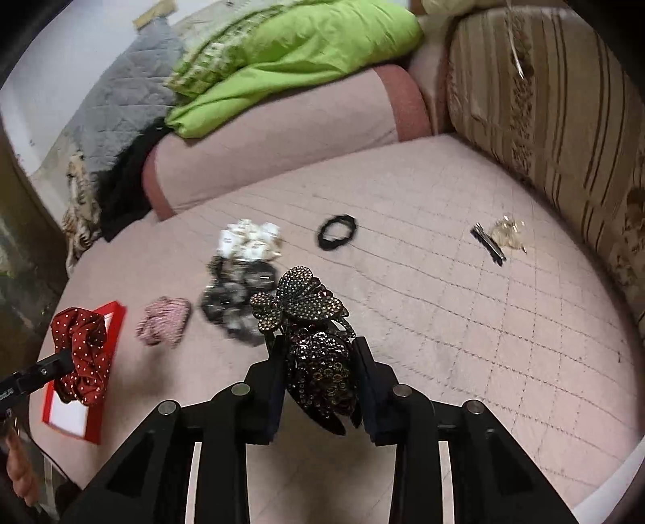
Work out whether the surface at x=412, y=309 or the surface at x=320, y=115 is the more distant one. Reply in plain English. The farther one is the surface at x=320, y=115.
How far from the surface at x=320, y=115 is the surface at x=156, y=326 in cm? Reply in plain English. It comes to 52 centimetres.
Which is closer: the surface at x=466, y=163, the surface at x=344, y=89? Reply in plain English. The surface at x=466, y=163, I think.
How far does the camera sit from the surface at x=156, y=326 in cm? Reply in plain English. About 29 centimetres from the camera.
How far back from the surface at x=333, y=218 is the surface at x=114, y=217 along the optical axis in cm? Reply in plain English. Looks like 29 centimetres.
